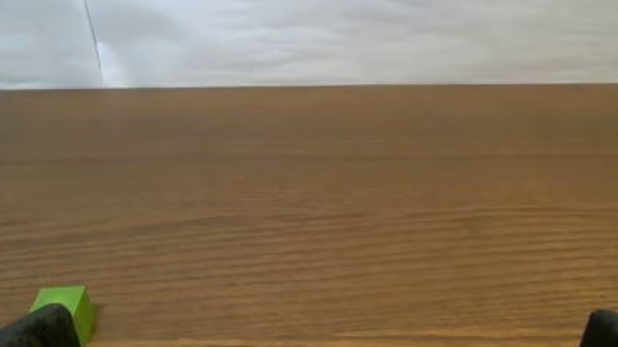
### fingertips—the green cube at (x=55, y=293) distance? In mm, please. Leave out the unit.
266

